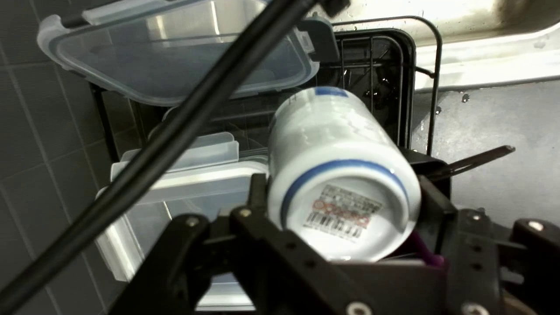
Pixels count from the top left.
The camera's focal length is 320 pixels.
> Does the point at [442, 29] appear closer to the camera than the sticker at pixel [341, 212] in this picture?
No
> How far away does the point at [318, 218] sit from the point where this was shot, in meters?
Roughly 0.143 m
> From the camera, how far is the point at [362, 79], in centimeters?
Roughly 33.5 cm
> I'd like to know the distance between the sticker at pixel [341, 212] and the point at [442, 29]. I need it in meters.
Roughly 0.386 m
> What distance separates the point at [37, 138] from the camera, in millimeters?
Roughly 333 mm
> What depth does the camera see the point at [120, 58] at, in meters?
Roughly 0.263 m
